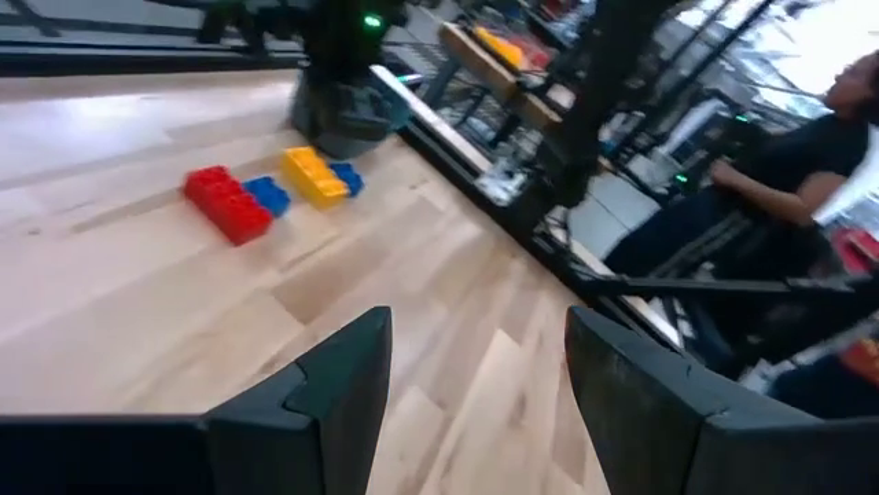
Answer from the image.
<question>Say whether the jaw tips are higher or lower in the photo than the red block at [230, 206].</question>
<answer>lower</answer>
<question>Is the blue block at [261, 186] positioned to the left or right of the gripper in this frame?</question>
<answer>left</answer>
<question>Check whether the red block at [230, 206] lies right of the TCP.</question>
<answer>no</answer>
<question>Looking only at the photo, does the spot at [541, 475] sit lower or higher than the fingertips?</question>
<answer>lower</answer>
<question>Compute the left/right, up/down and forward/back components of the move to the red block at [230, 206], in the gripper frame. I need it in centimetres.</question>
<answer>left by 16.9 cm, down by 2.6 cm and forward by 22.4 cm</answer>
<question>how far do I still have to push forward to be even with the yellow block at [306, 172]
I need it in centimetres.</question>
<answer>around 32.1 cm</answer>
